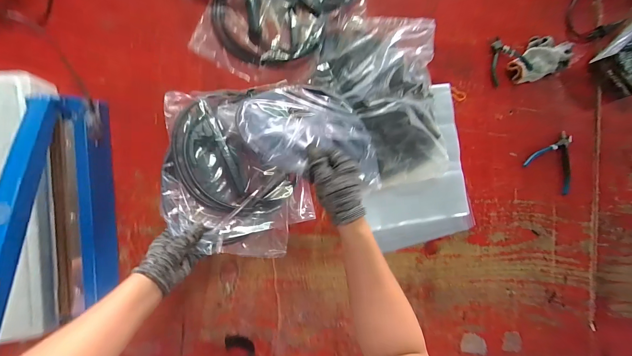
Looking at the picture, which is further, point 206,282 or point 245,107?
point 206,282

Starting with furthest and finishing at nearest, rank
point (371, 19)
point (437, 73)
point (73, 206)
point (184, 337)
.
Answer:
1. point (437, 73)
2. point (371, 19)
3. point (184, 337)
4. point (73, 206)

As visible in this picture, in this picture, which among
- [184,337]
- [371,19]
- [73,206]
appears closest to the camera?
[73,206]

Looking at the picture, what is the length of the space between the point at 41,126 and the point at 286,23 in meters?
0.449

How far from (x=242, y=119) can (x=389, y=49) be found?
34.5 cm

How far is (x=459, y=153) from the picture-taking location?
24.49 inches

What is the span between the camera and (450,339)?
2.037 ft

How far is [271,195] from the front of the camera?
0.519 m

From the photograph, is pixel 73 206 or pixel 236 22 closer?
pixel 73 206

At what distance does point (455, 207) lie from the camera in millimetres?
623

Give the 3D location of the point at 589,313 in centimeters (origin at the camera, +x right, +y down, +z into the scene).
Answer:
(67.9, 33.6, 69.1)

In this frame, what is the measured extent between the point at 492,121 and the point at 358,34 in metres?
0.371

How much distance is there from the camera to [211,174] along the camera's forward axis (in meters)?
0.514

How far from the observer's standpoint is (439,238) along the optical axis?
2.042 feet

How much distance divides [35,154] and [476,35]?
87.4 centimetres

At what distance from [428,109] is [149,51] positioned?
1.878 ft

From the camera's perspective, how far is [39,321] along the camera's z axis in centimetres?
44.7

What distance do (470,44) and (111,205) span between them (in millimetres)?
830

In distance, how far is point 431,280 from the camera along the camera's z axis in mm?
620

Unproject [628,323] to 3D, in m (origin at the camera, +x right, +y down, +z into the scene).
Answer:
(0.801, 0.372, 0.713)

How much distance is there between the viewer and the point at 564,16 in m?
0.698

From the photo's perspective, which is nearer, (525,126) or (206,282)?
(206,282)

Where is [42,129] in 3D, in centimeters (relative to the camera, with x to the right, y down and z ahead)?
(-40.2, -7.2, 40.8)
